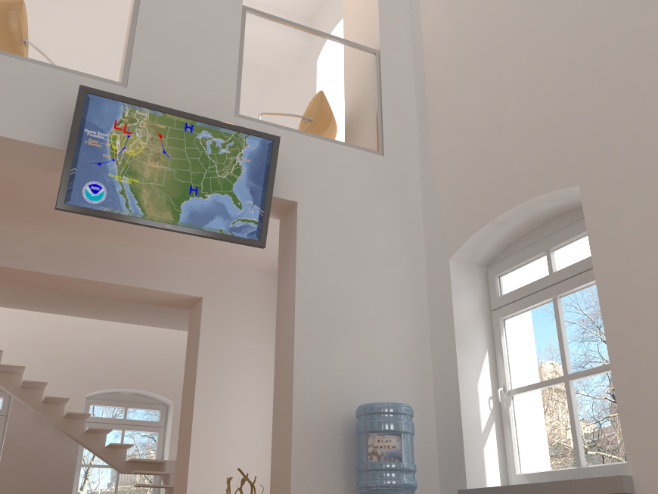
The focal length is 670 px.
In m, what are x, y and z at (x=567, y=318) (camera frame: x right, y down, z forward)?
(2.39, 0.72, 6.77)

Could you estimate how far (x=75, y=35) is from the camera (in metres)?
4.69

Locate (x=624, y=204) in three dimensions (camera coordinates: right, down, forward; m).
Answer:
(1.60, -0.23, 3.66)

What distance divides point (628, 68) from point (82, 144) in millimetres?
3306

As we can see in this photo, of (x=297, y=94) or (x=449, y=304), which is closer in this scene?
(x=449, y=304)

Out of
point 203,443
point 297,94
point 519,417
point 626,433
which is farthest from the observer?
point 203,443

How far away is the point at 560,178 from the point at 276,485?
267 centimetres

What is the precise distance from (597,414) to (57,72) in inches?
212

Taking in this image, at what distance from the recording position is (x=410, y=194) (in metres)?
5.54

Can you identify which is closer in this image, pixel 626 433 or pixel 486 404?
pixel 626 433

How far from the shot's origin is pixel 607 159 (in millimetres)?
3824

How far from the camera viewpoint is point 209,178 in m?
4.56

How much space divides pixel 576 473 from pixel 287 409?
1829 millimetres

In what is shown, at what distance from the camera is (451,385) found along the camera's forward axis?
15.6 ft

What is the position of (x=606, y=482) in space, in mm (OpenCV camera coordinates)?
(1379, 1170, 3388)

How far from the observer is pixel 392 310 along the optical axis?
16.5 feet

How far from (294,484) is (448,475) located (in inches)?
43.5

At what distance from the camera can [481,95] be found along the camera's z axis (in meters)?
5.06

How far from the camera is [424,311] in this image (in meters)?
5.18

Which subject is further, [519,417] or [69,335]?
[69,335]

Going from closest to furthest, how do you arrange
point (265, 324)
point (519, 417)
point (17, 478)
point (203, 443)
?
point (519, 417) < point (203, 443) < point (265, 324) < point (17, 478)

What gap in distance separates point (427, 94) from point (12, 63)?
3268 millimetres

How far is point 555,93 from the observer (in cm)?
431
